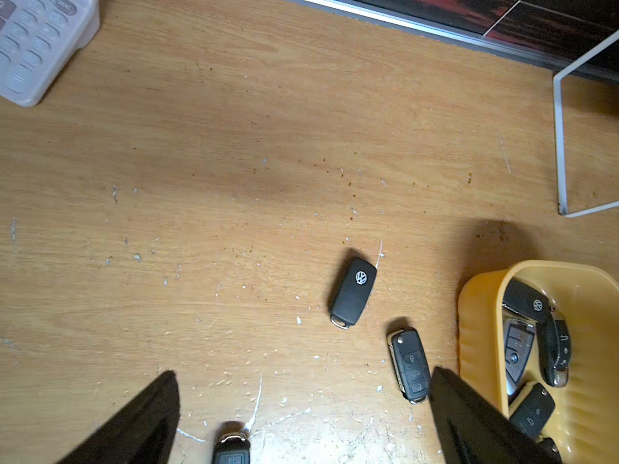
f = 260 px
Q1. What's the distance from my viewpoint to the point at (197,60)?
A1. about 0.291 m

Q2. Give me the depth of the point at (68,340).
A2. about 0.218 m

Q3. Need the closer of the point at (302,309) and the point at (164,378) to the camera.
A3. the point at (164,378)

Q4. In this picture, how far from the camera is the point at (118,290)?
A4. about 0.233 m

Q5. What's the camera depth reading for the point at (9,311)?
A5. about 0.212 m

